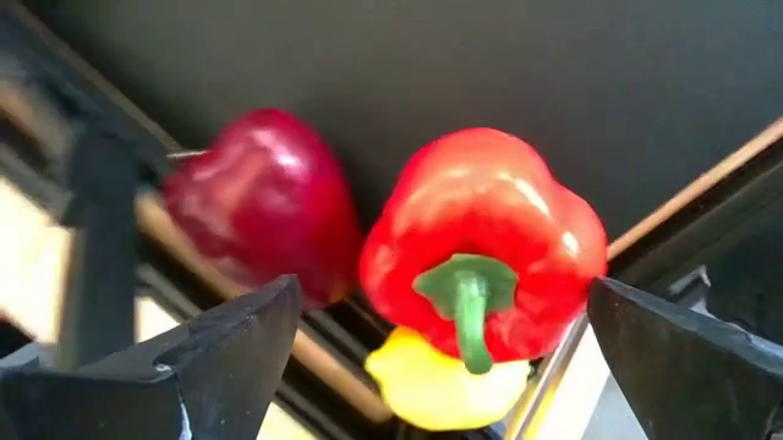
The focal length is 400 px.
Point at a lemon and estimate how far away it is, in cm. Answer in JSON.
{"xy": [447, 381], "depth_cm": 15.6}
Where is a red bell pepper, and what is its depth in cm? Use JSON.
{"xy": [482, 249], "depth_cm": 10.6}
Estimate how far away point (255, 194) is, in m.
0.134
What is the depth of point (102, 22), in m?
0.196
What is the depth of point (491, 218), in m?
0.102
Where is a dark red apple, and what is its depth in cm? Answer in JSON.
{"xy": [264, 201], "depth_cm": 13.4}
